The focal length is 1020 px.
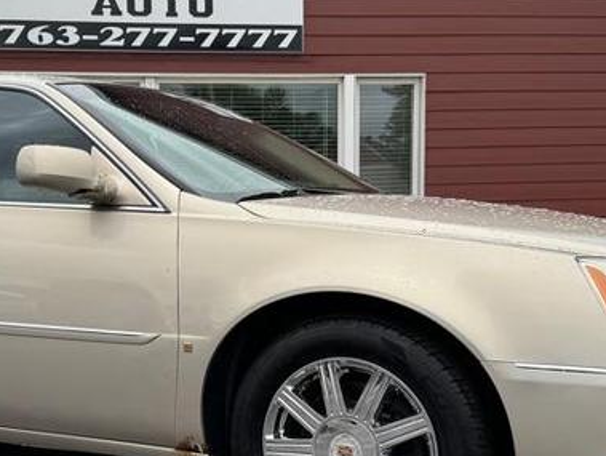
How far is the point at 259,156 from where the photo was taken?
3.87 metres

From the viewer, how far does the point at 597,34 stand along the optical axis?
33.7ft

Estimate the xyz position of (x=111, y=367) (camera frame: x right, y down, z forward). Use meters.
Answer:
(-0.61, 0.45, 3.19)

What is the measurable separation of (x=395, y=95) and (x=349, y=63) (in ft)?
1.92

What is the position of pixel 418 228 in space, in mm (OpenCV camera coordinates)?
(326, 3, 2977)

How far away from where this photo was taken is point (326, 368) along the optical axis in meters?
2.96

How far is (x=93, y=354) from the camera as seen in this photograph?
126 inches

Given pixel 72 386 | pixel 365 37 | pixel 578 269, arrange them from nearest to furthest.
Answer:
pixel 578 269 < pixel 72 386 < pixel 365 37

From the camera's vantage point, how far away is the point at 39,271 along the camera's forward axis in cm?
329

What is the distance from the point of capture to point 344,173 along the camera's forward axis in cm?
433

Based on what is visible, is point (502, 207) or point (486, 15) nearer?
point (502, 207)

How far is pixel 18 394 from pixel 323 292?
1154 mm

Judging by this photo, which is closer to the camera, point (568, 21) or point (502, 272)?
point (502, 272)

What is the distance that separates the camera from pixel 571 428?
8.76 ft

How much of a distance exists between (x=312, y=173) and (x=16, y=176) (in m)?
1.19

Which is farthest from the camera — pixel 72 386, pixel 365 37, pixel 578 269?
pixel 365 37

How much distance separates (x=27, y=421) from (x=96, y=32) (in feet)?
20.9

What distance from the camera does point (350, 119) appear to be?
9713 millimetres

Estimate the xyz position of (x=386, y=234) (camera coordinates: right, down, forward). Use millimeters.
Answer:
(235, 21, 2968)

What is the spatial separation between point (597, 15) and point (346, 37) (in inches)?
97.7

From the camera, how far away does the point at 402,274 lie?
2.87m

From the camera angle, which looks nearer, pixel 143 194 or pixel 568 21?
pixel 143 194

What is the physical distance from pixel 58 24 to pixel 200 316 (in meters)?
6.66
